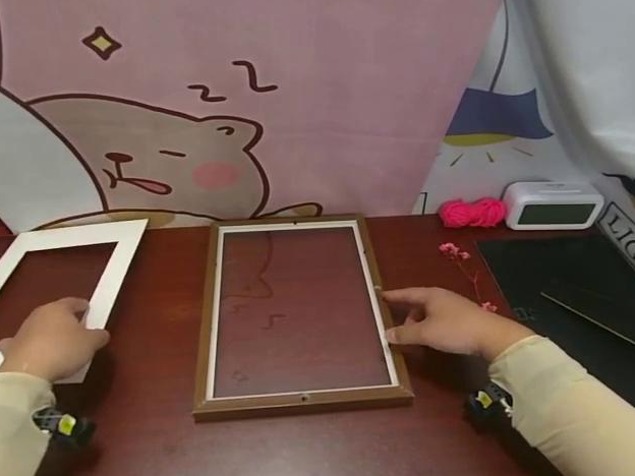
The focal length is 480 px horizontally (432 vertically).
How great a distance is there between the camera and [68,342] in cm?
46.9

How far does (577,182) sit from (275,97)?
0.494 meters

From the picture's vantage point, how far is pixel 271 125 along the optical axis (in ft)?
1.993

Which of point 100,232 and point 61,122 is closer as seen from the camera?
point 61,122

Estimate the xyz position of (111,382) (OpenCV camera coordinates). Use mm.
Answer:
(-235, 182, 548)

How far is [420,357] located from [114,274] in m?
0.412

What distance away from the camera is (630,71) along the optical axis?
51.8 cm

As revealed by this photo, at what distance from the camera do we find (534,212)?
0.744 metres

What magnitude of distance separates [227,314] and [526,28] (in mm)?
755

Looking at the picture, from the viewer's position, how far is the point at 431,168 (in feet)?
2.325

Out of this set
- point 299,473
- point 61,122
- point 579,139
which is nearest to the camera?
point 299,473

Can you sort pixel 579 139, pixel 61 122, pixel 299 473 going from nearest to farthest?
pixel 299 473 → pixel 61 122 → pixel 579 139

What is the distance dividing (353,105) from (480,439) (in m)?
0.444

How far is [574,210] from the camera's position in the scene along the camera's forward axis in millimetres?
747

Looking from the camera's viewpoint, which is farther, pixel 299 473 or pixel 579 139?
pixel 579 139

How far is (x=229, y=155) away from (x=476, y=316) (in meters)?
0.386

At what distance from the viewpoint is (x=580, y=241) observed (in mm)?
773

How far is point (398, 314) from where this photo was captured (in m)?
0.624

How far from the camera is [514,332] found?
1.611ft

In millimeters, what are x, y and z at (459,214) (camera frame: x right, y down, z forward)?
(222, -42, 751)

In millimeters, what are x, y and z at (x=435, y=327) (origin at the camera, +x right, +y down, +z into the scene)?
(125, 104, 513)

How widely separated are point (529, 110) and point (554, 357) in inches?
14.18

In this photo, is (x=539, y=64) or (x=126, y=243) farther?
(x=126, y=243)
